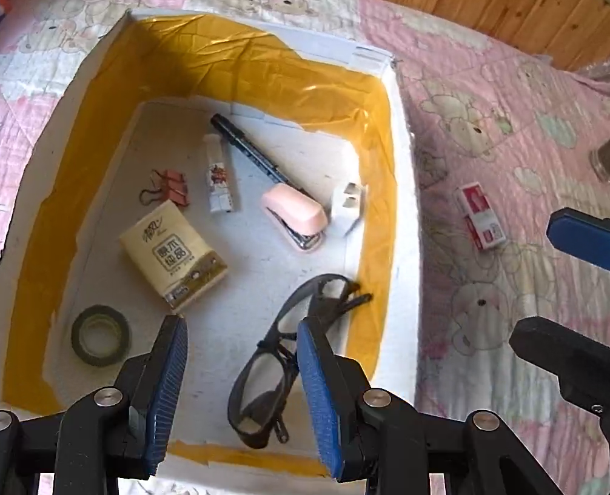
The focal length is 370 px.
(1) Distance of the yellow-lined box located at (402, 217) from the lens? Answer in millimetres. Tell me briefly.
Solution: Somewhere near 227 mm.
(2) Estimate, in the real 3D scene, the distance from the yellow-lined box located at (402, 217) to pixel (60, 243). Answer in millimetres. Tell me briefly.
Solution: Straight line: 229 mm.
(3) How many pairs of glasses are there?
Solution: There is one pair of glasses.
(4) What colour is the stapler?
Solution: The stapler is pink.
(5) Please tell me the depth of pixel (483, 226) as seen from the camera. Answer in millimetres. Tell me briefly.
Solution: Depth: 356 mm.
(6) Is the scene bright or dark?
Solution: The scene is brightly lit.
